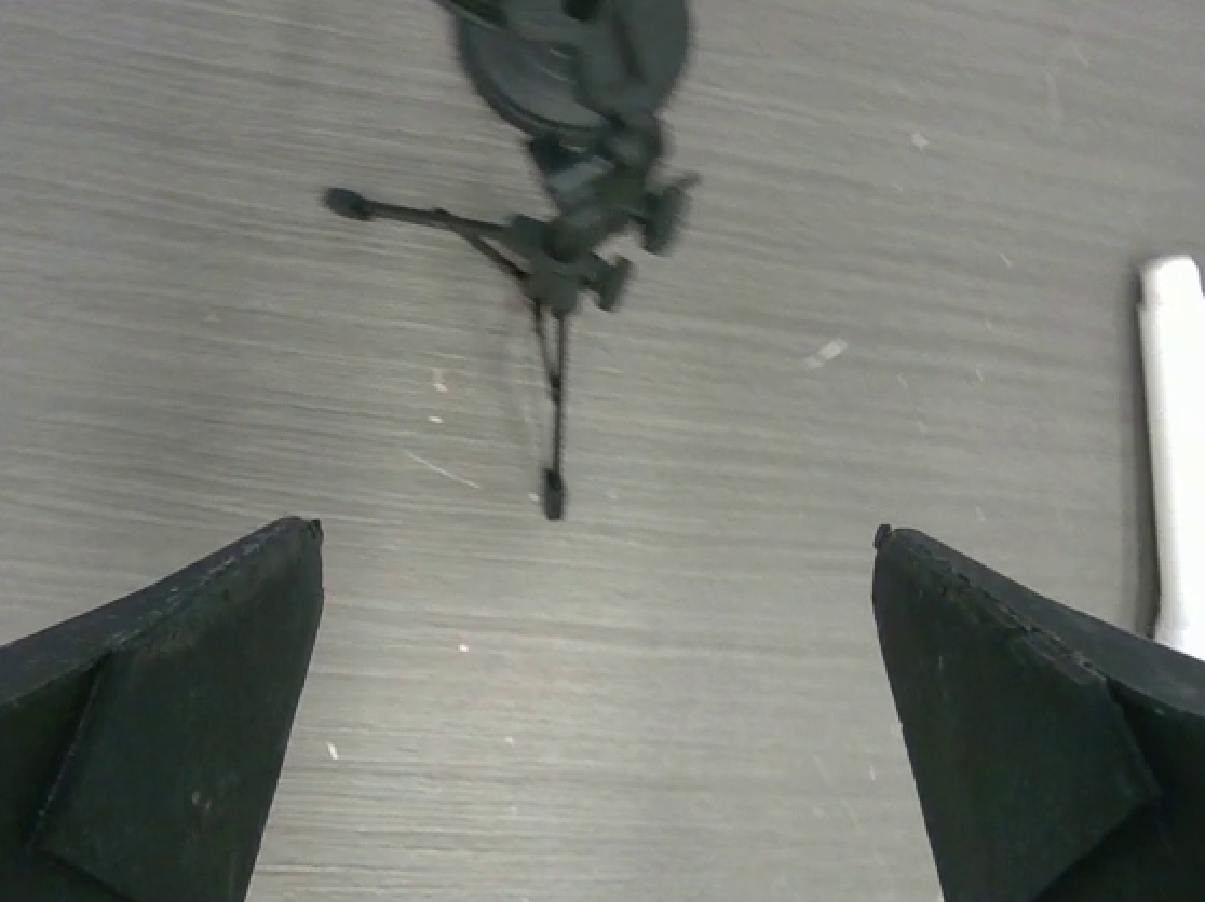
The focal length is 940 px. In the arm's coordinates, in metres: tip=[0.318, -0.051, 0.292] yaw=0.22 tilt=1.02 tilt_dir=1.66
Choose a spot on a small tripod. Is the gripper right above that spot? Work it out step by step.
Small tripod: pixel (601, 186)
Where the gripper would land: (474, 548)
Gap right in the image ≈ 0.018 m
Gap up in the image ≈ 0.093 m
Image right, in the arm's axes = (cos(yaw), sin(yaw)) = (cos(0.22), sin(0.22)) = (0.976, 0.218)
Image up, in the arm's axes = (-sin(yaw), cos(yaw)) = (-0.218, 0.976)
Move = gap right · image right + gap up · image up = 0.018 · (0.976, 0.218) + 0.093 · (-0.218, 0.976) = (-0.003, 0.095) m
Goal = tip + move = (0.318, -0.051) + (-0.003, 0.095) = (0.315, 0.044) m
Distance to move = √((-0.003)² + 0.095²) = 0.095 m
Lined up (within 0.02 m)? 0.095 ≥ 0.02, so no
